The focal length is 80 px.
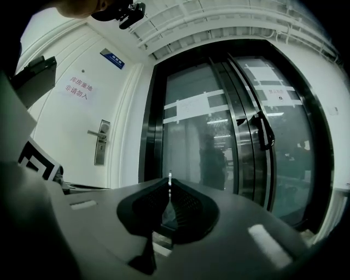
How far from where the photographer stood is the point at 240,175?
1.319 feet

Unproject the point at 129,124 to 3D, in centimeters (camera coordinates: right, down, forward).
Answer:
(-39.1, -12.7, 66.5)

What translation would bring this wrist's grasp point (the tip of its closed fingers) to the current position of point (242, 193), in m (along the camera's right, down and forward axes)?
(0.432, 0.291, 0.263)

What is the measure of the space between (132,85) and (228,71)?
0.995 meters

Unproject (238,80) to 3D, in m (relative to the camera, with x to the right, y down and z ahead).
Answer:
(0.609, -0.548, 0.557)

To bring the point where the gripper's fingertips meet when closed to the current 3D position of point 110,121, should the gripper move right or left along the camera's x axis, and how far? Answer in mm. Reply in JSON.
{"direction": "left", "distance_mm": 494}

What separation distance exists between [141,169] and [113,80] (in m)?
0.858

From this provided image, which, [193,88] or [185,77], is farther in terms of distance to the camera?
[185,77]

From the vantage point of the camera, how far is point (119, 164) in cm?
54.0

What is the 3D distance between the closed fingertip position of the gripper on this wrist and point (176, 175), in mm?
622

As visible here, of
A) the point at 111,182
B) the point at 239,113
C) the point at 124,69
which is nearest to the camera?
the point at 111,182

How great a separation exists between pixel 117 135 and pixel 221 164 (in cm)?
80.5

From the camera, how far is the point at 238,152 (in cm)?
43.6

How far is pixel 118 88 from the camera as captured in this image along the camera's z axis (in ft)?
1.982

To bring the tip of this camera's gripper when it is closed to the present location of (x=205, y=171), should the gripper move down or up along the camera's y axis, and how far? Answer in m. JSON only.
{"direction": "down", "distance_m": 0.194}

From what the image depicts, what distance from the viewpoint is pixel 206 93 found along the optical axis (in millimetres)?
694

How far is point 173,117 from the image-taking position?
81.7 centimetres

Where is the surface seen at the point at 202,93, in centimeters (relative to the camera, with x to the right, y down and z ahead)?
(27.4, -43.9, 72.1)

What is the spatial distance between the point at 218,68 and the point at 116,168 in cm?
135.6

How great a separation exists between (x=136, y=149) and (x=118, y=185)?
33.8 cm

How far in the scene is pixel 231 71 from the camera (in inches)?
23.66

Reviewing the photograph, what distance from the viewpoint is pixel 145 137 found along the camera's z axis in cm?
76.0

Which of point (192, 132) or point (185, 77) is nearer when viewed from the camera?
point (192, 132)

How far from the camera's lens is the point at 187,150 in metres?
0.671

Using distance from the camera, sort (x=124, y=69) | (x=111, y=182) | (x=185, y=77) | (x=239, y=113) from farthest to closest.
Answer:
(x=185, y=77), (x=124, y=69), (x=239, y=113), (x=111, y=182)

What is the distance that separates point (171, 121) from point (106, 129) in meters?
0.581
